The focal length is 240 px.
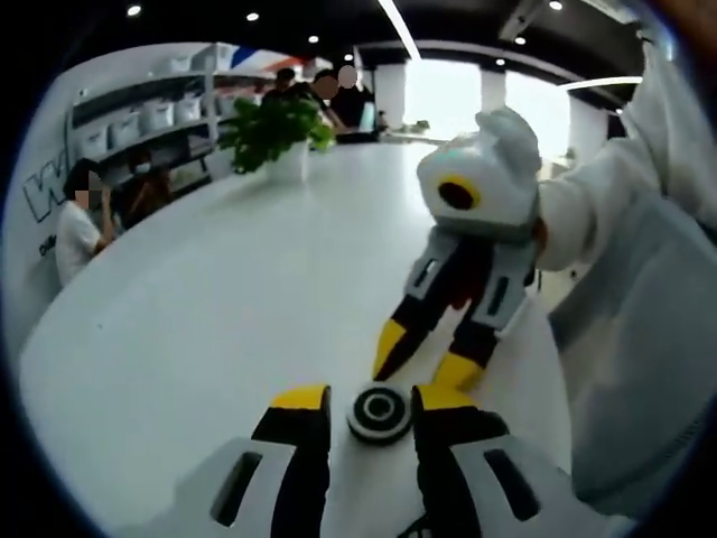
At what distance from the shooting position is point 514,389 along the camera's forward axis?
146 mm

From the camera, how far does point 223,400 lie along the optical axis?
5.72 inches

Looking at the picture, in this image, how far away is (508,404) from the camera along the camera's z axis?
13.8 centimetres

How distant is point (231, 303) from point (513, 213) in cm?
27.9

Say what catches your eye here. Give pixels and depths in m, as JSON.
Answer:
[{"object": "potted plant", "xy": [269, 129], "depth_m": 0.515}]

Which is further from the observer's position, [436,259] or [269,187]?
[269,187]

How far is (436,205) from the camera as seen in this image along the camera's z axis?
0.490 feet

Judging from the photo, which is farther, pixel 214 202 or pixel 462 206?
pixel 214 202

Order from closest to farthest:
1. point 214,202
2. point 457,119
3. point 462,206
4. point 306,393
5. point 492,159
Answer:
point 306,393
point 492,159
point 462,206
point 214,202
point 457,119

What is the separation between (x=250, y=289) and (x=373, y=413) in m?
0.205

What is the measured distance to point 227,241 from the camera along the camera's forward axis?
14.58 inches

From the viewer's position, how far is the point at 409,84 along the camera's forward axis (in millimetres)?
3624

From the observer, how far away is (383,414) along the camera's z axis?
127mm

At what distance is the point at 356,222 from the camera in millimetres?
399

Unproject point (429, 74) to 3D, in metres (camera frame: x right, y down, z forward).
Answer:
(1.261, -3.955, 3.367)

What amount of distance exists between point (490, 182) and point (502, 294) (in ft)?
0.225

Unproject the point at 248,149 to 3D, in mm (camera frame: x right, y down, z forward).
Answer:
(-335, -353, 550)

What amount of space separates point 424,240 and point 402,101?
498.7 cm
